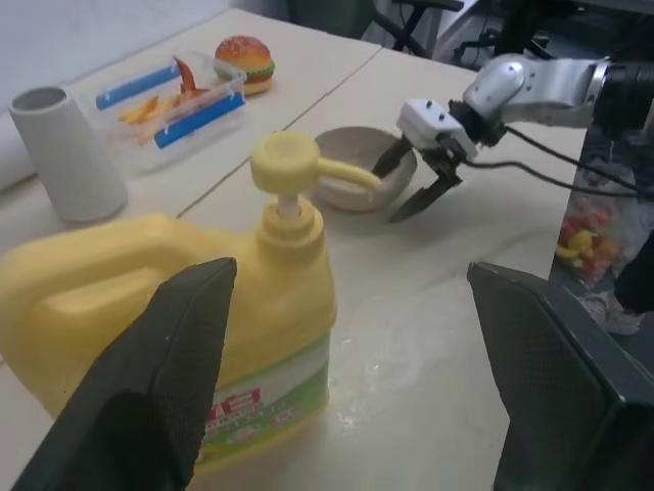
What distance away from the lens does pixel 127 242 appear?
12.7cm

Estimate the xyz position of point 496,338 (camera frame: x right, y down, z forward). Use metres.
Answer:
(0.038, 0.020, 0.089)

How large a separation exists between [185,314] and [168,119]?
0.490 m

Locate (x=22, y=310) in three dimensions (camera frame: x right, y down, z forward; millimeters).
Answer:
(-90, 19, 118)

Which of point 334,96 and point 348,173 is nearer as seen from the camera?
point 348,173

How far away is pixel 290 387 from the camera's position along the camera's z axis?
0.747 ft

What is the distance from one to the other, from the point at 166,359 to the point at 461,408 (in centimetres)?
32.6

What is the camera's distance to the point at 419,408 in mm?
333

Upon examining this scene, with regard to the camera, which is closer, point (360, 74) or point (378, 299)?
point (378, 299)

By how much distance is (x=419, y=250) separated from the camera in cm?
44.2

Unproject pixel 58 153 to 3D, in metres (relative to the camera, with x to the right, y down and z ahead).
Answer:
(-0.265, -0.091, 0.394)

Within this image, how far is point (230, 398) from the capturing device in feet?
0.672

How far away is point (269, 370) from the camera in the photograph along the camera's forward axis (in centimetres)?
20.2

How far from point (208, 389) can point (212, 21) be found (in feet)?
3.202

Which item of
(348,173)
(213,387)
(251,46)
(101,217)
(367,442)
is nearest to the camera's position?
(213,387)

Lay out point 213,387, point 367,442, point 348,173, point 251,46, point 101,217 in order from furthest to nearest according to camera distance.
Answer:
point 251,46 > point 101,217 > point 367,442 > point 348,173 > point 213,387

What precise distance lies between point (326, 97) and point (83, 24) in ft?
1.327

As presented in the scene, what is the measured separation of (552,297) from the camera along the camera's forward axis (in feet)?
0.238

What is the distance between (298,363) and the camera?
213mm

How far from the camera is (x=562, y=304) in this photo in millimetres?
71

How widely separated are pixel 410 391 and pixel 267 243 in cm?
23.9

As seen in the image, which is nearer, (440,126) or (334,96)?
(440,126)
